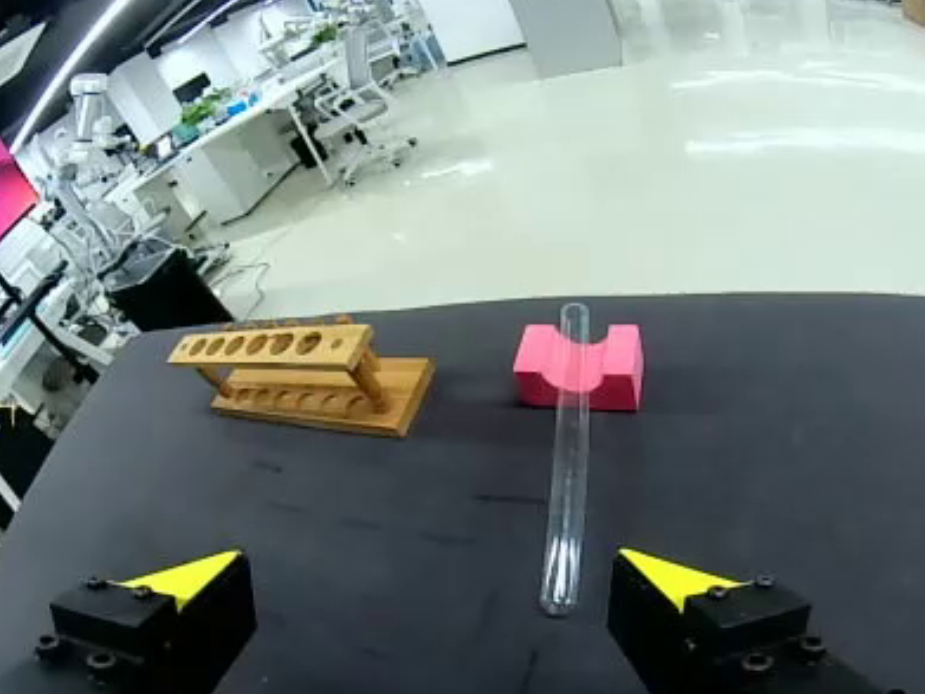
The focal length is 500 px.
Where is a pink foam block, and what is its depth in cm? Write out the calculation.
Position in the image: (609, 375)
Opposite edges: (514, 368), (642, 368)
Apparent size = 642 - 514 = 128 px
True size: about 8.2 cm
Depth = focal length * true size / apparent size = 500 * 8.2 / 128 = 32.0 cm
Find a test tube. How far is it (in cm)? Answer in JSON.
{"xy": [573, 410], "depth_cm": 31.2}
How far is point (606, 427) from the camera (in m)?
0.310
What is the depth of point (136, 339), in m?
0.738
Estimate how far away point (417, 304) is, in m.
1.884
